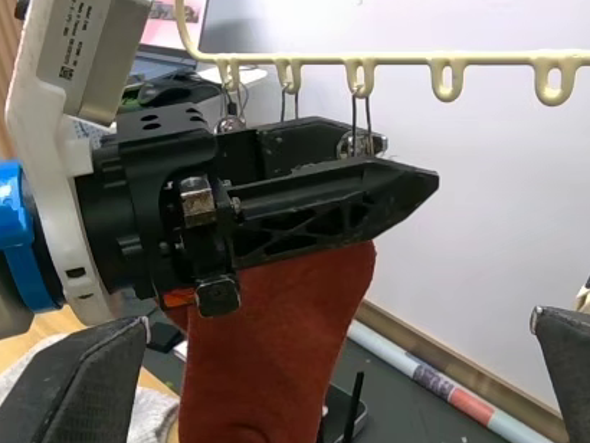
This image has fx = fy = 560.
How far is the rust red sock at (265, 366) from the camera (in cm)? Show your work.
Real size: about 7.7 cm
Edge pixels: (188, 341), (328, 387)
Size in the image = sqrt((328 - 188)^2 + (387 - 341)^2) = 147 px
Distance from the camera = focal length * real size / size in the image = 560 * 7.7 / 147 = 29.3 cm
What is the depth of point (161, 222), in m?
0.163
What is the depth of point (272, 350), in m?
0.277
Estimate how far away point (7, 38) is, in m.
0.436
